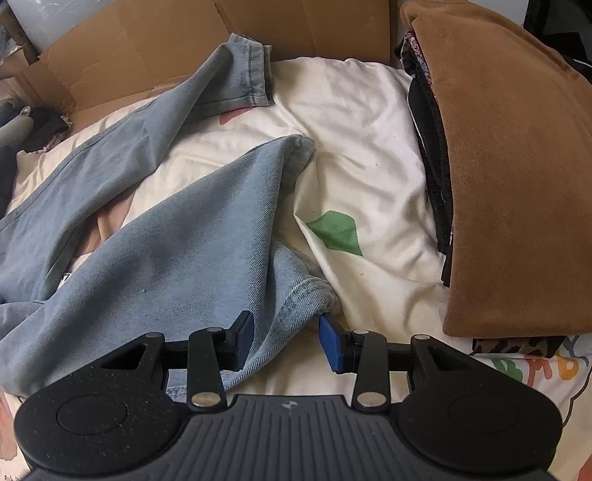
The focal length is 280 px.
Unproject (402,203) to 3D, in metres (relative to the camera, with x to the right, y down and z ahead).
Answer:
(0.087, -0.031, 0.217)

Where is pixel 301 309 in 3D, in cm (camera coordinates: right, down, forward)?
(0.3, 4.0, 16.1)

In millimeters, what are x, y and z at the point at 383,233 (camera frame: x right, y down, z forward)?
(68, -6, 212)

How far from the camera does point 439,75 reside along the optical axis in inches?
5.82

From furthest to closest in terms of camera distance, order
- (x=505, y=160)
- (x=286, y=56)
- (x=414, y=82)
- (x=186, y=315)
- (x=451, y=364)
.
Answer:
(x=286, y=56), (x=414, y=82), (x=186, y=315), (x=505, y=160), (x=451, y=364)

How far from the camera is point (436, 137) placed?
0.714 ft

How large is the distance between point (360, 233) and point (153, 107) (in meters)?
0.308

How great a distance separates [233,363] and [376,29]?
0.385m

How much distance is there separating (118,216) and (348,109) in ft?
0.943

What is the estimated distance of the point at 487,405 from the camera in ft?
0.151

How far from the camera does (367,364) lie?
0.071 m

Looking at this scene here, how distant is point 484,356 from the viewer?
6.16 inches

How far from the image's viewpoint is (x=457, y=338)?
0.165 meters

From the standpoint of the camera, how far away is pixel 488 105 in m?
0.132

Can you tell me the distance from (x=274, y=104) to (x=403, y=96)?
0.501 feet

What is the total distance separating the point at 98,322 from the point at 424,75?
1.179 ft

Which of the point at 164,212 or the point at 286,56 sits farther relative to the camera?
the point at 286,56

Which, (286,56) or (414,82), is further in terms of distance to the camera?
(286,56)

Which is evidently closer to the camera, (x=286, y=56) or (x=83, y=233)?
(x=83, y=233)

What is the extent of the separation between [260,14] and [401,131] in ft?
0.816

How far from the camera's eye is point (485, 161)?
133 millimetres

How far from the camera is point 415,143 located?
24.1cm

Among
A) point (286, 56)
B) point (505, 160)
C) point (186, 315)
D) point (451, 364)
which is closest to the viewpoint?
point (451, 364)
